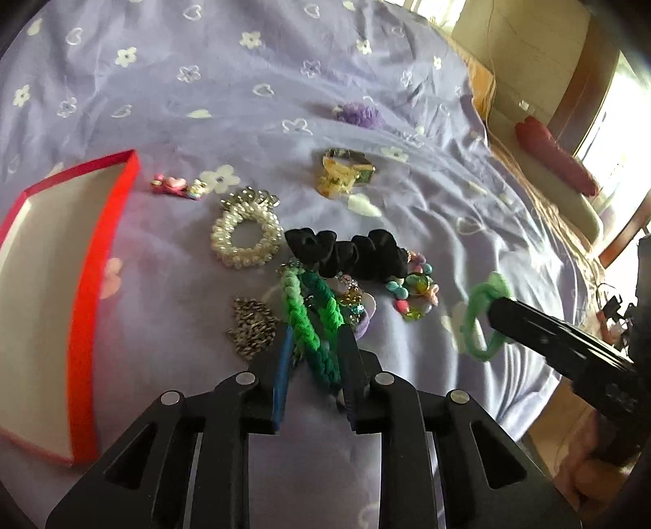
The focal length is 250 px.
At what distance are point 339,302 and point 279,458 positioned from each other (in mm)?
97

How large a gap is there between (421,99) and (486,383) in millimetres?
643

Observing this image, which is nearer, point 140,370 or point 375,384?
point 375,384

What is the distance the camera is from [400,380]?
2.94 inches

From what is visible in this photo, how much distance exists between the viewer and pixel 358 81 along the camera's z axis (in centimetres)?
44.3

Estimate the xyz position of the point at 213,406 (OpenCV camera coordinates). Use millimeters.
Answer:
(-30, 41, 63)

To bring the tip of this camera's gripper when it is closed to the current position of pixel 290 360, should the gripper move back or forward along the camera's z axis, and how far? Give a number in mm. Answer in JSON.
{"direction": "back", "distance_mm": 35}

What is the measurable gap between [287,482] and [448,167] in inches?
17.76

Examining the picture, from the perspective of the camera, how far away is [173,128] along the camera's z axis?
9.97 inches

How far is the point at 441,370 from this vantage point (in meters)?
0.143

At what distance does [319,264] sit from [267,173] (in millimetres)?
136

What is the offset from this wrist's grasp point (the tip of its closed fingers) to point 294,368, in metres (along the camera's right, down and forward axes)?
(-0.011, 0.022, 0.005)

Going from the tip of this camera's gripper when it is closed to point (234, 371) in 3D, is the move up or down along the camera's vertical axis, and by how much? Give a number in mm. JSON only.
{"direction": "down", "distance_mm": 24}

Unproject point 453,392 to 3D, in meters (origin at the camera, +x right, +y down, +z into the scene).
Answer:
(0.047, 0.042, 0.067)

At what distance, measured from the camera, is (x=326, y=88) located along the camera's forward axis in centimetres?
41.4

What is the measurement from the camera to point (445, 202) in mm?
284

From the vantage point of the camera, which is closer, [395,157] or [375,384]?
[375,384]

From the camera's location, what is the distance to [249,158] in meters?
0.247

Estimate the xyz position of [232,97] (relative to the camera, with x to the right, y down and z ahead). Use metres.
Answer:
(-0.132, -0.277, 0.325)

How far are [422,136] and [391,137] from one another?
0.483 feet

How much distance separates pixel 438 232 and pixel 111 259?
1.005 ft

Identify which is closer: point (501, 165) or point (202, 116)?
point (202, 116)

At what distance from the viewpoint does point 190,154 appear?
23.7 centimetres

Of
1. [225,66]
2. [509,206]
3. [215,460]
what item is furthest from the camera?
[509,206]

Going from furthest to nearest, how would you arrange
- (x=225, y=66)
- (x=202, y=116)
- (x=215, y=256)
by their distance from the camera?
(x=225, y=66) → (x=202, y=116) → (x=215, y=256)

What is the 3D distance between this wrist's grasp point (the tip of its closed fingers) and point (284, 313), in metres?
0.035

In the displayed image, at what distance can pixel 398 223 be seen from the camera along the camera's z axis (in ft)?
0.783
